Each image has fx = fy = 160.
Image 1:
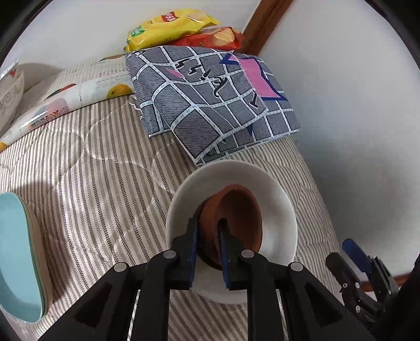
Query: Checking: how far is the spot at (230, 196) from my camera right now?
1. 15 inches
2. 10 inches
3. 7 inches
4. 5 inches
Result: 4
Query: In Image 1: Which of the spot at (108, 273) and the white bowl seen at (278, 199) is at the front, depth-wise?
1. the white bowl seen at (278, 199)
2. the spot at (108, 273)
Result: 2
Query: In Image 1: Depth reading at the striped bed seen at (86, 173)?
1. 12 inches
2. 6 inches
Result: 2
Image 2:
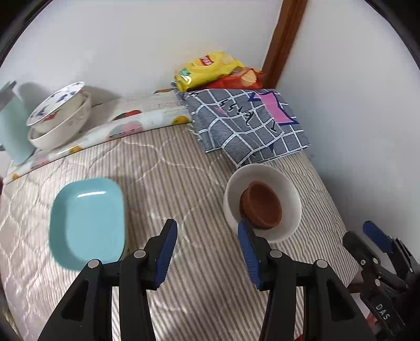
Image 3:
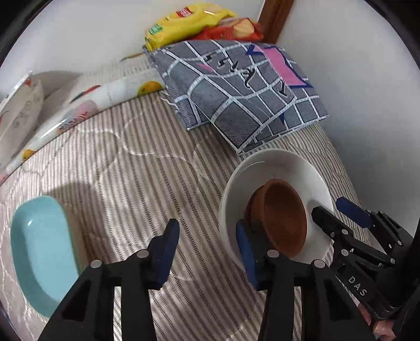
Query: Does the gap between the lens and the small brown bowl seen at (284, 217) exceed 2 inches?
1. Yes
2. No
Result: 1
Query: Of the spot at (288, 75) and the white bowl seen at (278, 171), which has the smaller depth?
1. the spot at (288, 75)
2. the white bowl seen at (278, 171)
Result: 2
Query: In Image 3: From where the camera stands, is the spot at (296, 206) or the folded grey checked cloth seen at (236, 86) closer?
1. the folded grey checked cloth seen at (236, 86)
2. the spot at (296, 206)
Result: 2
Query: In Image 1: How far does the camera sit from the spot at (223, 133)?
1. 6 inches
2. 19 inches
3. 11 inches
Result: 1
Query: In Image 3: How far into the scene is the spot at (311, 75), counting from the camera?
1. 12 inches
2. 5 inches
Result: 1
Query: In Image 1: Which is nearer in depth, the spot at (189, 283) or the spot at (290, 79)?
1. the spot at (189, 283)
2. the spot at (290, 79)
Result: 1
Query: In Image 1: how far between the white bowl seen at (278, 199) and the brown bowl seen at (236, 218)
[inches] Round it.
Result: 2 inches
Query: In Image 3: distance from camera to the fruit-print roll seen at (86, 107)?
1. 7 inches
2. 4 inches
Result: 1
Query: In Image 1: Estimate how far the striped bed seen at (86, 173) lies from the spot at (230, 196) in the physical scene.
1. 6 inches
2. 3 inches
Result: 1
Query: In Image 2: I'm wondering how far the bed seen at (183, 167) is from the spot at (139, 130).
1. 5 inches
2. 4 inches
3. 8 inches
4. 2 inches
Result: 1
